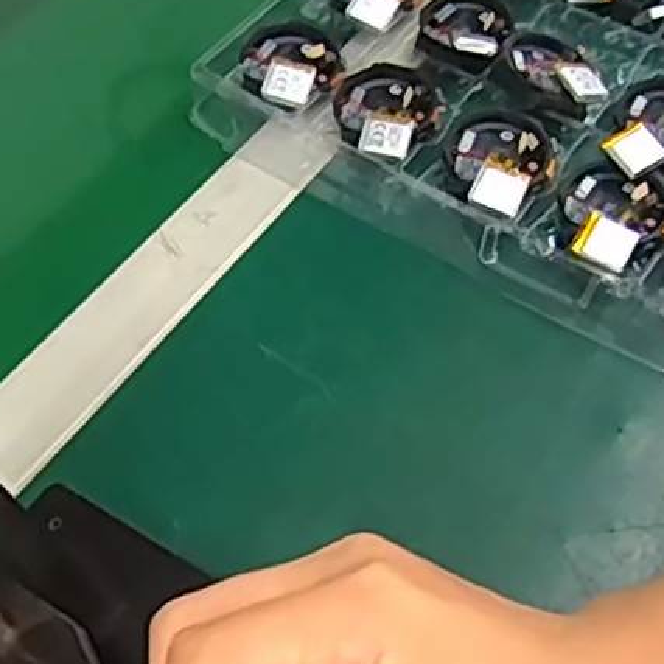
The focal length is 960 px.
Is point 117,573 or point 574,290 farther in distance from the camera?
point 574,290

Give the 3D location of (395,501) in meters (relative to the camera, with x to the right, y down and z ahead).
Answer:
(0.024, 0.062, 0.360)

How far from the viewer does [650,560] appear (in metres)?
0.332

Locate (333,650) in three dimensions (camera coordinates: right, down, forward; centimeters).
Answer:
(0.1, 6.8, 21.6)

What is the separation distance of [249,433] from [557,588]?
0.128m

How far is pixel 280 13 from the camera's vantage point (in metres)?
0.490

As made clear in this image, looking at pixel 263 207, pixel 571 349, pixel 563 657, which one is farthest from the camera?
pixel 263 207

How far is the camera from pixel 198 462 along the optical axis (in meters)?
0.374

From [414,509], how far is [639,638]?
126 millimetres

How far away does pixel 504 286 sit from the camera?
39.4 centimetres

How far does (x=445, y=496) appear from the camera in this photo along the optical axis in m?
0.358

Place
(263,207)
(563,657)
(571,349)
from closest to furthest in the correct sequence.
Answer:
(563,657) → (571,349) → (263,207)

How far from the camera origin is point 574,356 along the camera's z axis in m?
0.376

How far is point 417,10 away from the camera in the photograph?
473mm

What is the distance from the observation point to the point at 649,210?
0.396 metres

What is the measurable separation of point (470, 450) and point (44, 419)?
6.47 inches

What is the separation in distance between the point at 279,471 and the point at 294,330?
0.060m

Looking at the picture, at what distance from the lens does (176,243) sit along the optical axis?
43.1cm

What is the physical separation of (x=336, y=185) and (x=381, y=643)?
0.832ft

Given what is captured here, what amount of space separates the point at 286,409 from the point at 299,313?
0.043 m

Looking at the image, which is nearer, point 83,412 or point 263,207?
point 83,412

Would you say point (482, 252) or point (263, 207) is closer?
point (482, 252)

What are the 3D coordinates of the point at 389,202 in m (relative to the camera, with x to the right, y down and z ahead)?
(0.025, -0.057, 0.416)
